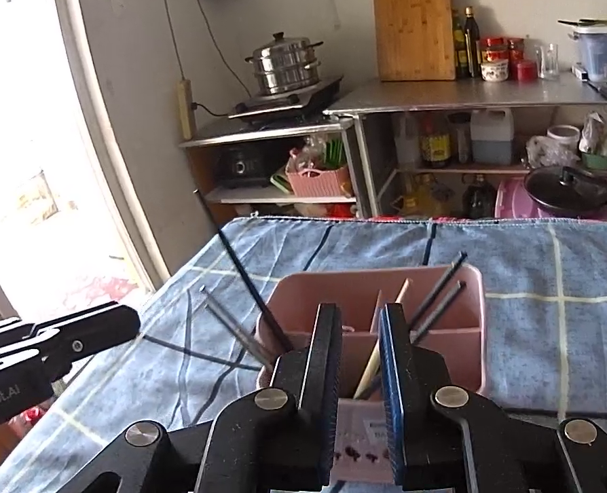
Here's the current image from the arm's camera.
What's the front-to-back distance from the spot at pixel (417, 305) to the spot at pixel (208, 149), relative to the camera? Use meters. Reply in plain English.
The distance from the camera to the spot at pixel (208, 149) exceeds that to the spot at pixel (417, 305) by 1.39 m.
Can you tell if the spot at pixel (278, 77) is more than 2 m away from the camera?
no
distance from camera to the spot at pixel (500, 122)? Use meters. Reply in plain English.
Measured from the camera, the spot at pixel (500, 122) is 1.32 m away.
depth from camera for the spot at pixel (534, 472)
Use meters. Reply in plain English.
The distance between the lens and the spot at pixel (534, 472) is 0.06 m.
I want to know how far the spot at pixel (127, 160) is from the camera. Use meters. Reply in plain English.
The scene depth at the spot at pixel (127, 160) is 1.41 m.
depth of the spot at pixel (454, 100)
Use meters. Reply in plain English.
Looking through the camera, the spot at pixel (454, 100) is about 1.12 m away.
